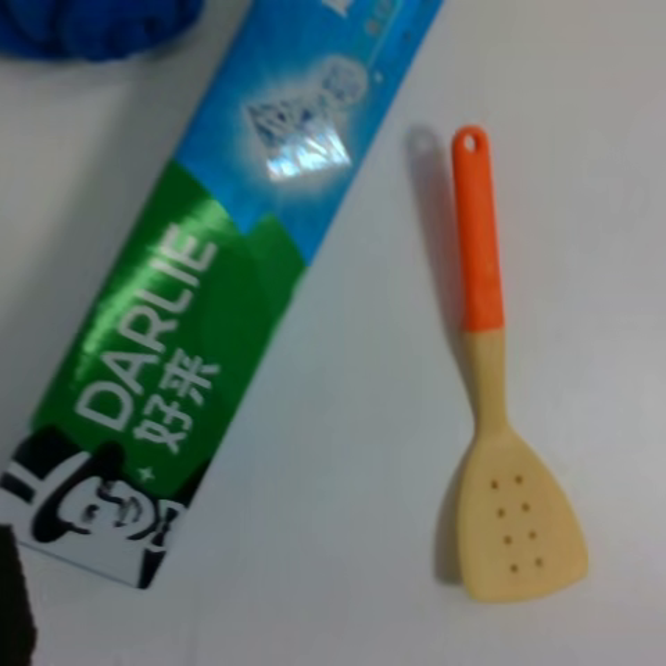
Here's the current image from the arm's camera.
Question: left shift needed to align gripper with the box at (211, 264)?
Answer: Yes

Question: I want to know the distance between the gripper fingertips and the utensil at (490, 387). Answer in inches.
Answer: 7.7 in in a straight line.

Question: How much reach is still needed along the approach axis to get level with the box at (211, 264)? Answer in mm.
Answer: Something like 141 mm.

